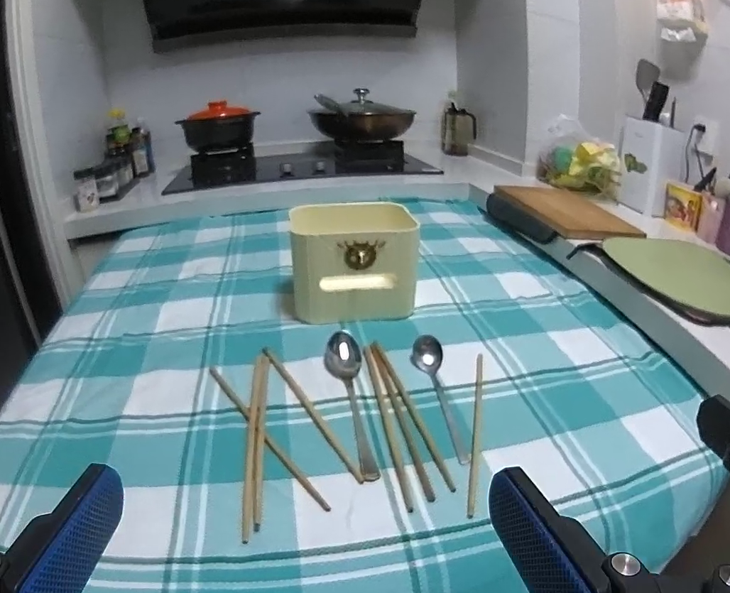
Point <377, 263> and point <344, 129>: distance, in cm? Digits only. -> 76.5
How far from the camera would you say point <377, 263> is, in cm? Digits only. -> 53.6
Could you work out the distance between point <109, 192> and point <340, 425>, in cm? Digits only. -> 97.5
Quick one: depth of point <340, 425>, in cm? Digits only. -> 39.6
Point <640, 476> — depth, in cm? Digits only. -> 32.8
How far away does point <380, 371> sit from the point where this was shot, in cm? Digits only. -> 47.4
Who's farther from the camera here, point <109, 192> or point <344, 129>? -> point <344, 129>
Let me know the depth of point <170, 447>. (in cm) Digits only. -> 35.7
